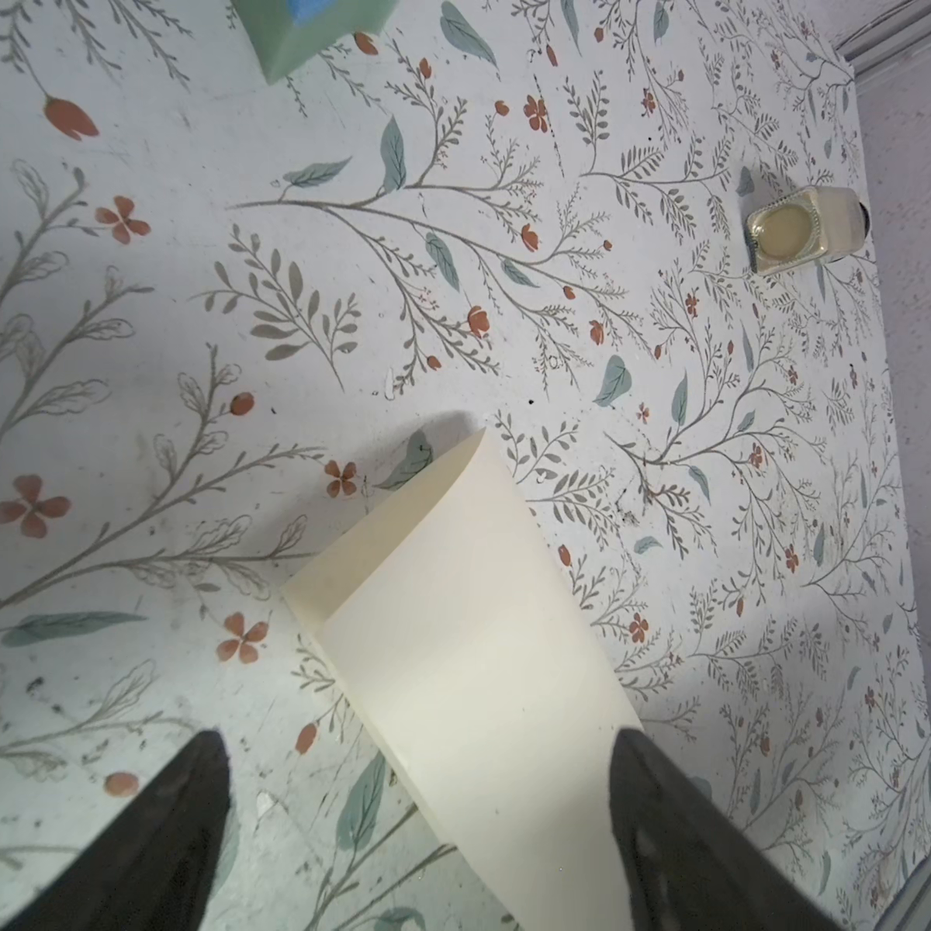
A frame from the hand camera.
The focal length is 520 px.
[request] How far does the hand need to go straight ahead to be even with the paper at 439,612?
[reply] 58 mm.
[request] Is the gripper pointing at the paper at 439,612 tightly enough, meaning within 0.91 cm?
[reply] No.
